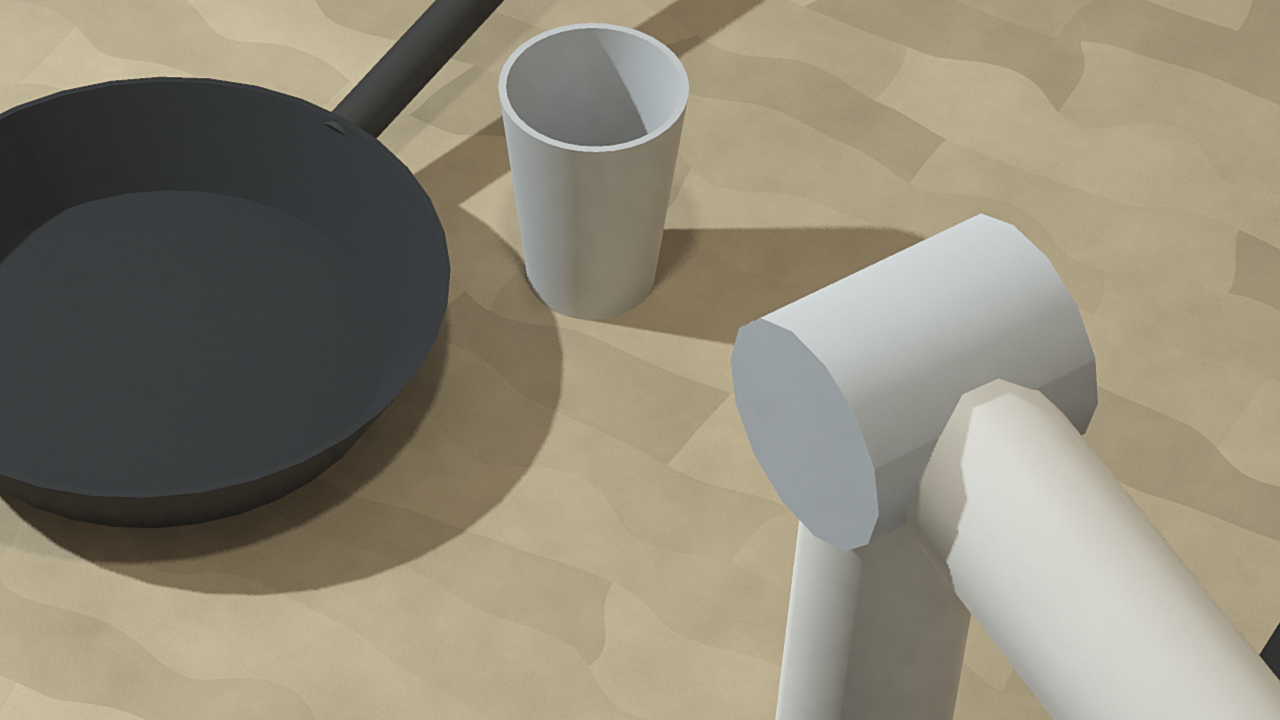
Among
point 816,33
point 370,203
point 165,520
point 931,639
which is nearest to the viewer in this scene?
point 931,639

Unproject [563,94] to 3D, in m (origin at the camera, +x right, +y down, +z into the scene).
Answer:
(-0.032, -0.110, 1.684)

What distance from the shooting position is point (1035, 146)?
1.778 meters

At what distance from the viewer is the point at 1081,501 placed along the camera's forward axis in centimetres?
113.3

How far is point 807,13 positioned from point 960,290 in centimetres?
69.3

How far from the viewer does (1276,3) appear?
184.7cm

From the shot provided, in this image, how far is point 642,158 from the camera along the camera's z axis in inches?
64.03

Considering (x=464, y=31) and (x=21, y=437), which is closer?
(x=21, y=437)

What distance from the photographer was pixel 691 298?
67.31 inches

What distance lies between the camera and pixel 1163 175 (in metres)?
1.767

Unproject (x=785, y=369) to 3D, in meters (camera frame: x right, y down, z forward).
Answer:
(0.041, 0.003, 1.158)

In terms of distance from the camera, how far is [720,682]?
61.68 inches

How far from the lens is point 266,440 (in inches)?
64.71

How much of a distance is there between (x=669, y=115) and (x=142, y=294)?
233 millimetres

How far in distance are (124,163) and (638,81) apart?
229mm

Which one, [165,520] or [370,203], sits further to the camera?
[370,203]

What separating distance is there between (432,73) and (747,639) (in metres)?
0.309
